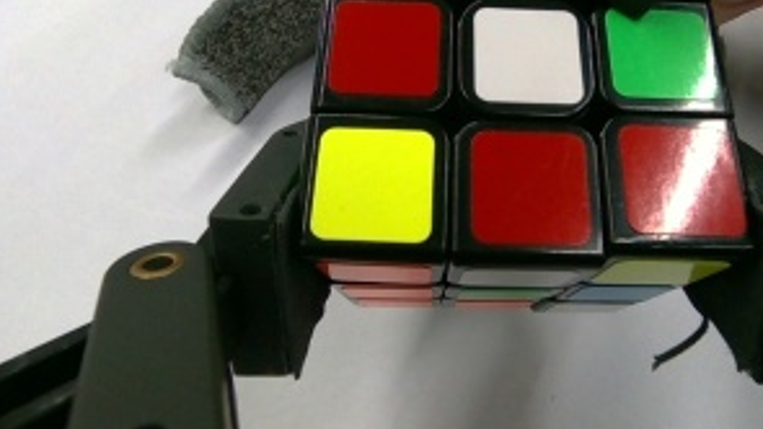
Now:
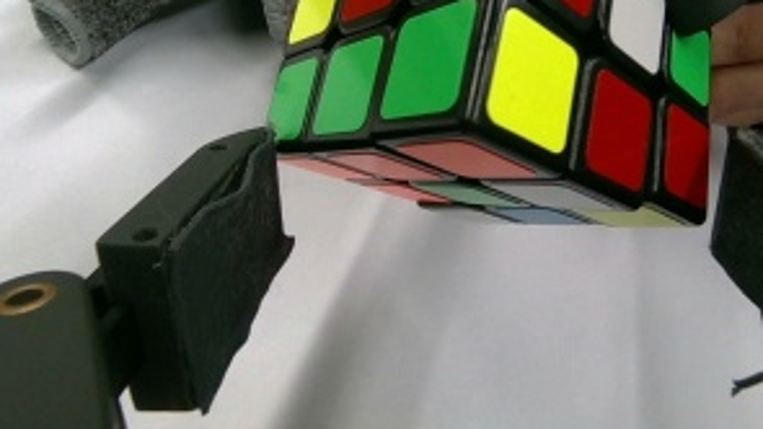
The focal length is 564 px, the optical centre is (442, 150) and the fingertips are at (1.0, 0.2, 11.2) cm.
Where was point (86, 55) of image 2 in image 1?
[240, 111]
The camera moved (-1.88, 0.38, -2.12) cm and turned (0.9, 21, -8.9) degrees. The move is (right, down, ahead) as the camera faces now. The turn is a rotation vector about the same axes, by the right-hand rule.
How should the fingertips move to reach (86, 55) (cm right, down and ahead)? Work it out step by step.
In image 1: (240, 111)
Lens distortion: small
With the camera's turn undone = (240, 111) rotated by (-0.9, -21, 8.9) degrees = (-31, 55)
Shift in x = -31 - 86 = -117 px
Pixels from centre = -31 - 442 = -473 px
Depth = (focal length * move right - pixels from centre * move ahead) / shift = (564 * (-1.88) - (-473) * (-2.12)) / (-117) = (-1060.32 - 1002.76) / (-117) = -2063.08 / (-117) = 17.6 cm
Right of the camera = (x - centre x) * depth / focal length = (86 - 442) * 17.6 / 564 = -11.1 cm
Down from the camera = (y - centre y) * depth / focal length = (55 - 150) * 17.6 / 564 = -3.0 cm
From the fingertips = (right, down, depth) - fingertips = (-11.1, -3.0, 17.6) - (1.0, 0.2, 11.2) = (-12.1, -3.2, 6.4) cm
Between the fingers? no
